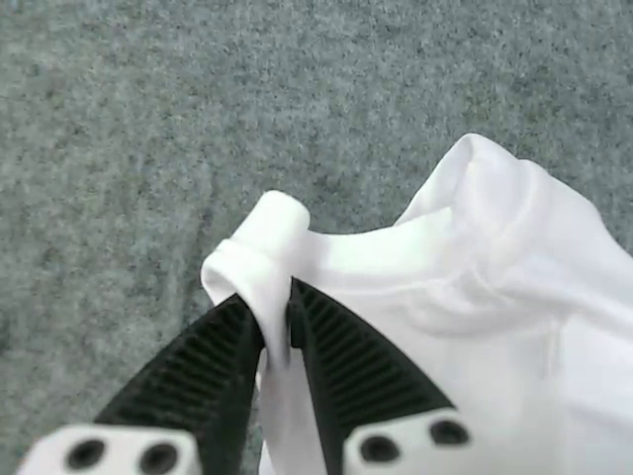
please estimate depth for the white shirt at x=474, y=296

approximately 14.6 centimetres

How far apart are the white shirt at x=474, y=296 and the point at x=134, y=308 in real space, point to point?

approximately 11.2 centimetres

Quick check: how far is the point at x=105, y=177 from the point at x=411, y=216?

approximately 10.7 centimetres

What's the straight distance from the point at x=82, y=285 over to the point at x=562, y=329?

approximately 15.9 centimetres

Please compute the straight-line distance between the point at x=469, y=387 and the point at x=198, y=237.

approximately 10.3 centimetres

